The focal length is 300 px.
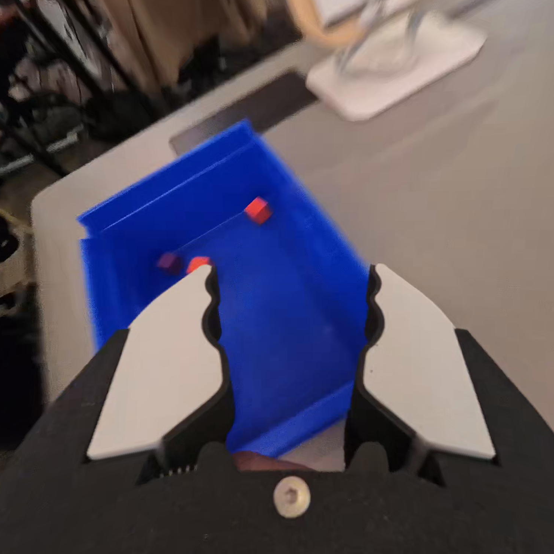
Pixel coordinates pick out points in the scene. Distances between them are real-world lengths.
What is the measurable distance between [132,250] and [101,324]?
0.139m

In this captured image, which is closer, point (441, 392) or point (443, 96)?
point (441, 392)

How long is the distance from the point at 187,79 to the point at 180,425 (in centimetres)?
230.6

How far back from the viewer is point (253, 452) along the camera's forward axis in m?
0.221

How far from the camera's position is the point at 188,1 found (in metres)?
1.419

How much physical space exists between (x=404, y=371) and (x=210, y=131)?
1.775ft

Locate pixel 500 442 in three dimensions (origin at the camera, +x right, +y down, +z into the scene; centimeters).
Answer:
(4.5, 3.3, 5.6)

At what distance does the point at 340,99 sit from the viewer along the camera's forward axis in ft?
1.506

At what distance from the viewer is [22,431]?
0.432 meters

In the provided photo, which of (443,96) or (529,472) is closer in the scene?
(529,472)

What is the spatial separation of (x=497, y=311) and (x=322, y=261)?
0.556 ft

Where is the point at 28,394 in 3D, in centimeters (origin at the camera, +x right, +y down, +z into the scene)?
(-36.1, 17.5, 46.3)

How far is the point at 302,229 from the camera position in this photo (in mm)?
330

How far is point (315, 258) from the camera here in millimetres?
332

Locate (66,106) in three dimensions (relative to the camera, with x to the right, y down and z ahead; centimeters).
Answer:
(-152.6, -123.8, 237.8)

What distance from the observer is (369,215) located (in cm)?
35.1

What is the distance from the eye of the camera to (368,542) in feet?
0.136

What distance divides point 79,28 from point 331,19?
239.8 centimetres

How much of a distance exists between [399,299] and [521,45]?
542mm

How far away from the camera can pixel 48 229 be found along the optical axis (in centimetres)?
52.5
